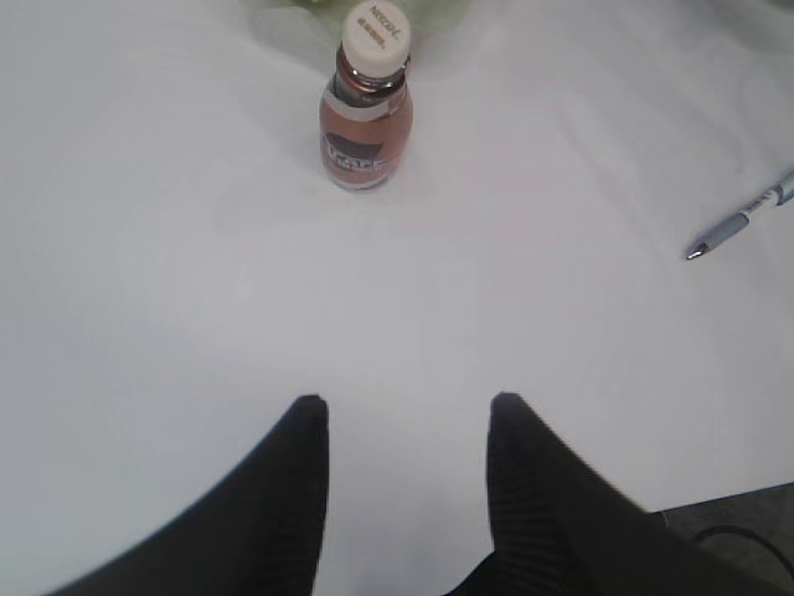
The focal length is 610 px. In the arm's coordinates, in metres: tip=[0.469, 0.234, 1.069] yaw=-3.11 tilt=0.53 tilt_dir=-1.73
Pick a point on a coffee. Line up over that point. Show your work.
Coffee: pixel (367, 106)
Going straight down, the gripper lands at: (350, 391)
Offset right in the picture ≈ 0.001 m
Offset up in the picture ≈ 0.153 m
Picture right, in the arm's axes = (cos(yaw), sin(yaw)) = (cos(-3.11), sin(-3.11)) = (-1.000, -0.032)
Picture up, in the arm's axes = (-sin(yaw), cos(yaw)) = (0.032, -1.000)
Move = offset right × picture right + offset up × picture up = 0.001 × (-1.000, -0.032) + 0.153 × (0.032, -1.000) = (0.004, -0.153) m
Target = tip + move = (0.469, 0.234) + (0.004, -0.153) = (0.473, 0.081) m
Distance to move = √(0.004² + (-0.153)²) = 0.153 m
Lined up already (within 0.02 m)? 0.153 ≥ 0.02, so no
